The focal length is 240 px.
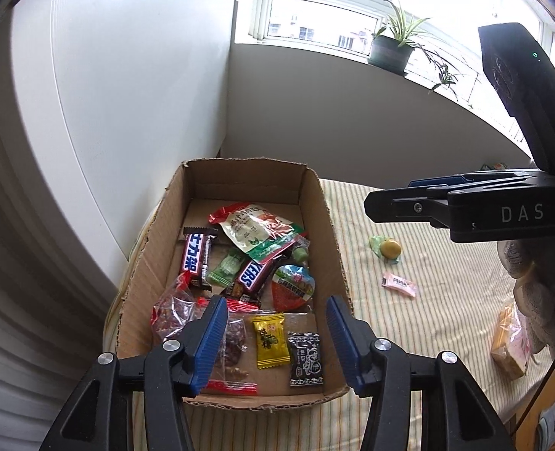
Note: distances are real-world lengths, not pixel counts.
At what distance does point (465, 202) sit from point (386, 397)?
7.2 cm

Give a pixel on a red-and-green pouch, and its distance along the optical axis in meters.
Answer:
[254,231], 0.259 meters

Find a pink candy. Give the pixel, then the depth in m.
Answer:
(399, 283), 0.255 m

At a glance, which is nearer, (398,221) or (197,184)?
(398,221)

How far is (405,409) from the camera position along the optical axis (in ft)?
0.133

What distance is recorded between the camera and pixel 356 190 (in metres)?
0.380

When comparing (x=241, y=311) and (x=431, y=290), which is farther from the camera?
(x=431, y=290)

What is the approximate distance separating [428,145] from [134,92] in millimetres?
940

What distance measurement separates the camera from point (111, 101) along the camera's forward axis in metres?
0.151

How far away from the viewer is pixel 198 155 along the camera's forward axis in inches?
18.85

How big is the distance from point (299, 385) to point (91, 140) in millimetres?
268

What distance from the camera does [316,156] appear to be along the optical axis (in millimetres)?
811

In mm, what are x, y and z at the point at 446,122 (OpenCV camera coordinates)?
(640, -402, 655)

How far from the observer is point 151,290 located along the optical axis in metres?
0.185

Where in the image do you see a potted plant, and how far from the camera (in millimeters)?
[390,52], 528 millimeters

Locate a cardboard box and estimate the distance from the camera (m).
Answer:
[147,268], 0.183 m

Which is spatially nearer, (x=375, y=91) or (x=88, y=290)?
(x=88, y=290)

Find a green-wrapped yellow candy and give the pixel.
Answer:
(390, 248)

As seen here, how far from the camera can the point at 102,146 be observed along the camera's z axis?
156mm

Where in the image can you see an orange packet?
(508,342)

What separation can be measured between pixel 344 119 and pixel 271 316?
0.706 meters

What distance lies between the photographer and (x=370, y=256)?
28.5cm

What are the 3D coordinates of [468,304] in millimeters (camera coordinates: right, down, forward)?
(282, 111, 244)
